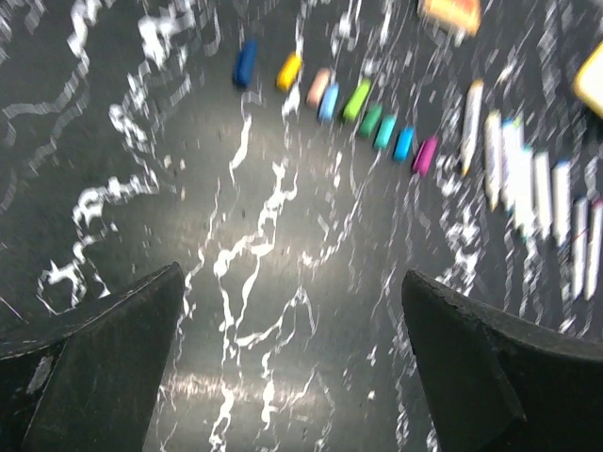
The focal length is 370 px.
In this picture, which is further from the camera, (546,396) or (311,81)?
(311,81)

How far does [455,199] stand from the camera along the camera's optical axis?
1.300 feet

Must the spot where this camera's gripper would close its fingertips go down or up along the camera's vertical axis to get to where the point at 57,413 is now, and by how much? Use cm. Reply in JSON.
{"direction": "down", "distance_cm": 1.8}

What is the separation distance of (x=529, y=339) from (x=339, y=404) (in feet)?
0.895

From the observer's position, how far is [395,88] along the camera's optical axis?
1.273 ft

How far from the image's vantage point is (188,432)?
0.893 ft

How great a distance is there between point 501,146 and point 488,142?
0.023 meters

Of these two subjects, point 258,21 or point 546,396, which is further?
point 258,21

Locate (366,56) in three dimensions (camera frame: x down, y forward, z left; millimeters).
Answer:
(-179, 381, -75)

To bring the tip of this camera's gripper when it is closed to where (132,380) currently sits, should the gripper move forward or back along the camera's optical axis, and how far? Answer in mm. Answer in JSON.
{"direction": "back", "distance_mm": 45}

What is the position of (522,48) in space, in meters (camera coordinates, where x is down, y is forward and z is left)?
(-0.234, 0.474, -0.296)

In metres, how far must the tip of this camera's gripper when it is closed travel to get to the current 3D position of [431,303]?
0.057

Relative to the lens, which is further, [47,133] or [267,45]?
[267,45]

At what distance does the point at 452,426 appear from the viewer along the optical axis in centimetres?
9.9

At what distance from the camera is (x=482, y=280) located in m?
0.394

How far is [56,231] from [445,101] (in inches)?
15.63

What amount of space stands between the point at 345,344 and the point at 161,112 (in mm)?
250

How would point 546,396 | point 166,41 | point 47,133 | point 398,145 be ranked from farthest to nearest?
point 398,145
point 166,41
point 47,133
point 546,396

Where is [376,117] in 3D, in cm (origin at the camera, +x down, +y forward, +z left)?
(-10.9, 36.2, -8.0)

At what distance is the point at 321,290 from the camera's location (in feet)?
1.070

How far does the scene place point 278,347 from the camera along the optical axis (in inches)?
12.01

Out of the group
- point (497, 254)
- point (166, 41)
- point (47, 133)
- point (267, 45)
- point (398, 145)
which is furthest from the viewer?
point (497, 254)

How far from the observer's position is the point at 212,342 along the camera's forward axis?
0.287 meters

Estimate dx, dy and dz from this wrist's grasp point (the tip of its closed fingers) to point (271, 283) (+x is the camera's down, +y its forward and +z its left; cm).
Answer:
(2.8, 16.1, 1.7)

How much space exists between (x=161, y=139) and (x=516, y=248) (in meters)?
0.393

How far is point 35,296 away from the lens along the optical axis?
9.83 inches

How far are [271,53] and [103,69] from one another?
5.70 inches
